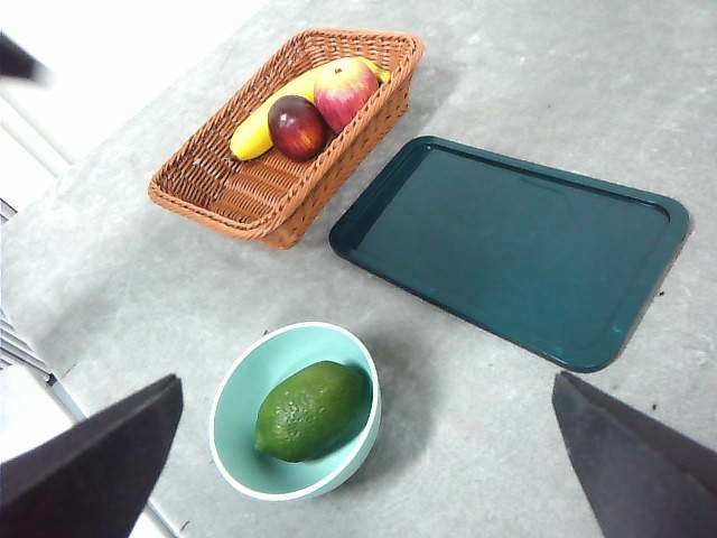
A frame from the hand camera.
Q1. Does the dark tray near (x=521, y=240) come before or after the image centre in a left-to-right scan?
A1. After.

Q2. With x growing to the right, is centre_x minus the teal bowl near (x=241, y=472)'s x greater than zero?
A2. Yes.

